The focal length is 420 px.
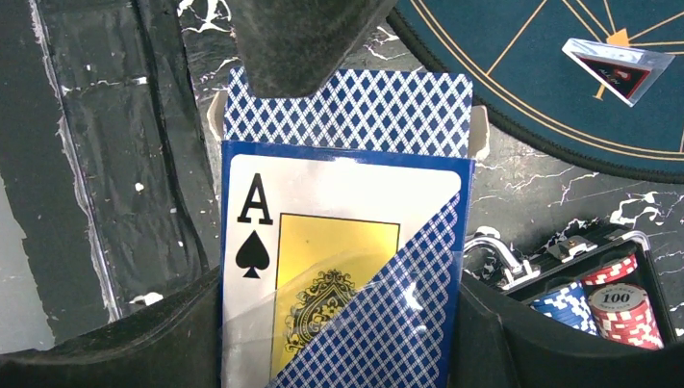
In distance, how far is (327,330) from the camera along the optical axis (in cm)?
10.8

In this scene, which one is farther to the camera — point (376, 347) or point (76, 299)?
point (76, 299)

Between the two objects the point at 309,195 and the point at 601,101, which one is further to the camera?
the point at 601,101

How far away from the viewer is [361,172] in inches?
4.20

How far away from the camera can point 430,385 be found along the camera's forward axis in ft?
0.349

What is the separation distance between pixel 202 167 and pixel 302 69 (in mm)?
260

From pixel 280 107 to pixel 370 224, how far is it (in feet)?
0.125

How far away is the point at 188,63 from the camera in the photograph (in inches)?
11.83

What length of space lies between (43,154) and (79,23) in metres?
0.097

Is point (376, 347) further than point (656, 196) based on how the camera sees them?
No

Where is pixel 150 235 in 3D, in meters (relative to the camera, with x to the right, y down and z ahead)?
(-0.148, 0.032, 0.321)

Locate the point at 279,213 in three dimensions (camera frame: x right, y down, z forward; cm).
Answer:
(-1.6, 0.5, 10.9)

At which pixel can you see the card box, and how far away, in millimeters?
(339, 263), 108 millimeters

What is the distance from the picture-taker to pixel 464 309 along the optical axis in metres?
0.100

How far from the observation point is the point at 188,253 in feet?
1.069

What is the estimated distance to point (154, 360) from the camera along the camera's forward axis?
0.073 m

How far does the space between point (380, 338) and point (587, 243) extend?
26.4cm

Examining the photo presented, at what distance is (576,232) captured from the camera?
1.102 ft
